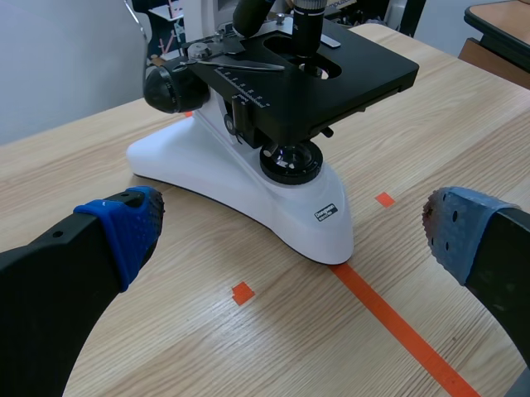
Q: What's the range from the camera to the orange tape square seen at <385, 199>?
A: 0.407 metres
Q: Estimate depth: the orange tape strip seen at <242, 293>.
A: 0.324 metres
